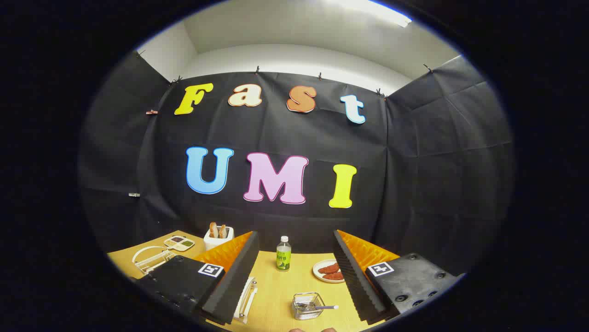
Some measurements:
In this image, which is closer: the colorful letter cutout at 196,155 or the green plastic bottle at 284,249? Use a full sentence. In the depth comparison of the colorful letter cutout at 196,155 and the green plastic bottle at 284,249, the closer one is the green plastic bottle.
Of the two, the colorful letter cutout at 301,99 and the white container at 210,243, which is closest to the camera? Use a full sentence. Between the colorful letter cutout at 301,99 and the white container at 210,243, the one closer to the camera is the white container.
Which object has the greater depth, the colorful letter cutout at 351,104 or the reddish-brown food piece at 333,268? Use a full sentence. Ranking the colorful letter cutout at 351,104 and the reddish-brown food piece at 333,268 by depth, the farther comes out as the colorful letter cutout.
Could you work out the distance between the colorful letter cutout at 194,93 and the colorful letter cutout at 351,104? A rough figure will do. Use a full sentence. The estimated distance from the colorful letter cutout at 351,104 to the colorful letter cutout at 194,93 is 1167 mm.
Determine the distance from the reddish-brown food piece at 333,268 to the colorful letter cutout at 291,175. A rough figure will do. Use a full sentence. Between the reddish-brown food piece at 333,268 and the colorful letter cutout at 291,175, the distance is 591 mm.
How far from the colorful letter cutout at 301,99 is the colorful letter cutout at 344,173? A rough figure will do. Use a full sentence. The direct distance between the colorful letter cutout at 344,173 and the colorful letter cutout at 301,99 works out to 605 mm.
